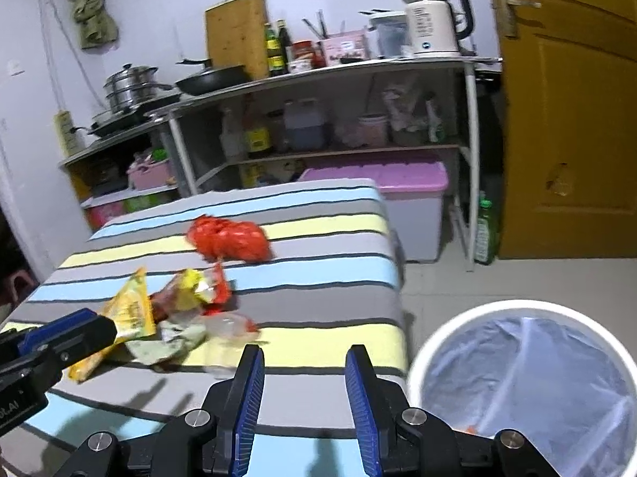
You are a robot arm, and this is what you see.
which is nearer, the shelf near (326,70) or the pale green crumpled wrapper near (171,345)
the pale green crumpled wrapper

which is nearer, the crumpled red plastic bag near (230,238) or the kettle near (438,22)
the crumpled red plastic bag

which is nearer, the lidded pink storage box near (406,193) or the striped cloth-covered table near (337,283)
the striped cloth-covered table

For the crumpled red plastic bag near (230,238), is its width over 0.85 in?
yes

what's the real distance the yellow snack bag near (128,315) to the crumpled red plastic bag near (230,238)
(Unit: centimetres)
15 cm

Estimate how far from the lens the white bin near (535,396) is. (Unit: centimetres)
30 cm

